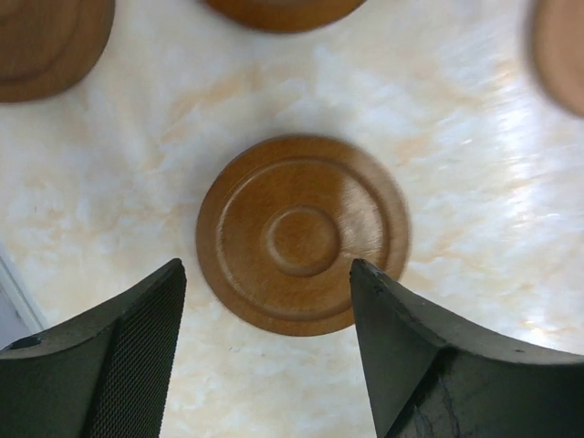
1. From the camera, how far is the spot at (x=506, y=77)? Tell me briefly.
Maybe 18.7 centimetres.
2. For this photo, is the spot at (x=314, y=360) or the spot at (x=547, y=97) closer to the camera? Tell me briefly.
The closer one is the spot at (x=547, y=97).
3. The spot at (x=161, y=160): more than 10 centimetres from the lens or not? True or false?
true
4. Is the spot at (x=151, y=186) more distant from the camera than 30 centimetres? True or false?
false
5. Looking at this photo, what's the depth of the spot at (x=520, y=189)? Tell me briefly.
The spot at (x=520, y=189) sits about 20.5 centimetres away.
